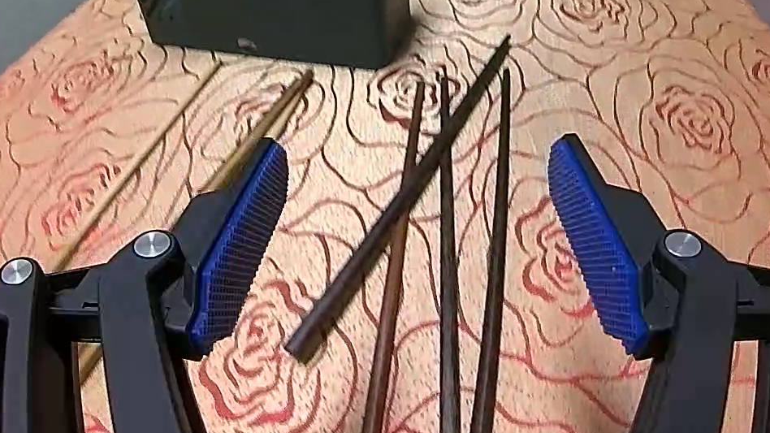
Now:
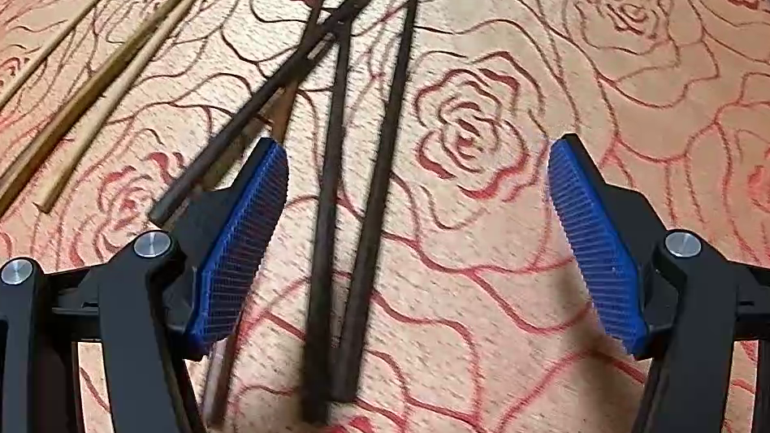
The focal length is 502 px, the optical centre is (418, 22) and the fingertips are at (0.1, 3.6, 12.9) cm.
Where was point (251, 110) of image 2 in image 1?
[371, 244]
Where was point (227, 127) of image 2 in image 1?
[350, 261]
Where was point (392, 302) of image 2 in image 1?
[510, 410]
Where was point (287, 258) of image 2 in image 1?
[415, 377]
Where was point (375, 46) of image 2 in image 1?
[475, 173]
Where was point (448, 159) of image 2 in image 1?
[550, 283]
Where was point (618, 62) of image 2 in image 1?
[689, 180]
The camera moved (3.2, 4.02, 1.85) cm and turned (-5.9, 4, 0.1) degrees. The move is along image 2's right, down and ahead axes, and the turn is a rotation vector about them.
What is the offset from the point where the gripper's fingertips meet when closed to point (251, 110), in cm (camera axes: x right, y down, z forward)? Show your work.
In image 1: (371, 244)
Lens distortion: large, but it has little effect on this depth
Corrected for the turn = (371, 244) rotated by (5.9, -4, -0.1) degrees = (338, 186)
Disparity in x = 338 − 251 = 87 px
Pixels from centre = 338 − 418 = -80 px
Depth = (focal length × move right − pixels from centre × move ahead) / disparity = (502 × 3.2 − (-80) × 1.85) / 87 = (1606.4 − (-148)) / 87 = 1754.4 / 87 = 20.2 cm
Right of the camera ≈ -7.1 cm
Down from the camera ≈ 3.7 cm
Offset = (right, down, depth) − fingertips = (-7.1, 3.7, 20.2) − (0.1, 3.6, 12.9) = (-7.2, 0.1, 7.3) cm
Would the fingertips close on that exact spot? no
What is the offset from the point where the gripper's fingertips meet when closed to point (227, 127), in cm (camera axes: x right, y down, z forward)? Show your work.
In image 1: (350, 261)
Lens distortion: too large to triangulate
Depth ≈ 18.2 cm
Right of the camera ≈ -7.4 cm
Down from the camera ≈ 4.1 cm
Offset = (right, down, depth) − fingertips = (-7.4, 4.1, 18.2) − (0.1, 3.6, 12.9) = (-7.5, 0.5, 5.3) cm
Would the fingertips close on that exact spot? no
